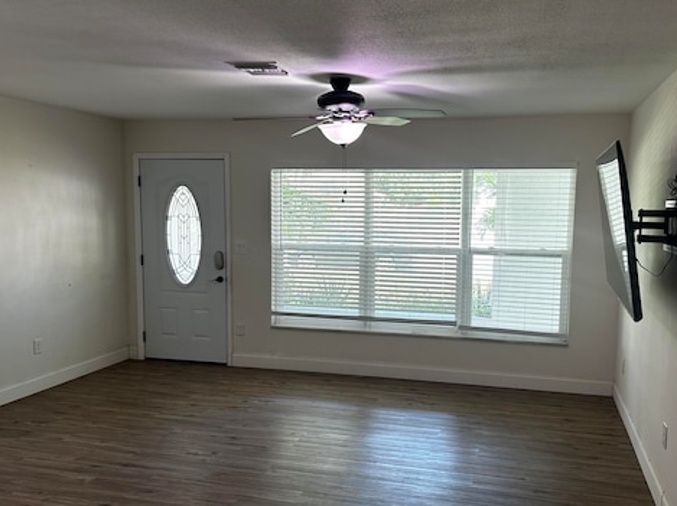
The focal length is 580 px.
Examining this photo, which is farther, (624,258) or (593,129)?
(593,129)

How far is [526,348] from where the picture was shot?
4.92 meters

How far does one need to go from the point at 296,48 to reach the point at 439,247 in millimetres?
2682

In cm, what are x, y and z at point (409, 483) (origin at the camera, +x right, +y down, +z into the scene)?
(40, 132, 322)

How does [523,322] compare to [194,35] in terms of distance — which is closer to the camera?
[194,35]

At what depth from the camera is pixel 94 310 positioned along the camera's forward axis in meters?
5.60

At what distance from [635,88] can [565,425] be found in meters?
2.37

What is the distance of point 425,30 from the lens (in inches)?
98.8

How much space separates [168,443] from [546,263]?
10.8 feet

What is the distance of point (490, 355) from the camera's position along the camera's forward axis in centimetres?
502

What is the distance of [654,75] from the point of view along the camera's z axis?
10.5 feet

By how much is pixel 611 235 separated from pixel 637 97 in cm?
153

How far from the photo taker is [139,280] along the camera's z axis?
5996 millimetres

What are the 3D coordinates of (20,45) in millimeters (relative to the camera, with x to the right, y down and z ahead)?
(-1561, -1024, 3037)

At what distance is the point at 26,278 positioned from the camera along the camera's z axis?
485cm

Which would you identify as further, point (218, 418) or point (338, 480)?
point (218, 418)

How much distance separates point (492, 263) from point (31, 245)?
3.84 metres

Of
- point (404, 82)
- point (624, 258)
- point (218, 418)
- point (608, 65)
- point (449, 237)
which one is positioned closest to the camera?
point (624, 258)

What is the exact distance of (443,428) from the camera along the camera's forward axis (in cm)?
403

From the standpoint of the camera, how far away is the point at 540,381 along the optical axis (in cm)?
488

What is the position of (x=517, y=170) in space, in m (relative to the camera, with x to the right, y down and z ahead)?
(1.54, -0.70, 4.87)

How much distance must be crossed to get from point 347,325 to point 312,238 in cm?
88

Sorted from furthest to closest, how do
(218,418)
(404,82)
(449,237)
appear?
(449,237), (218,418), (404,82)
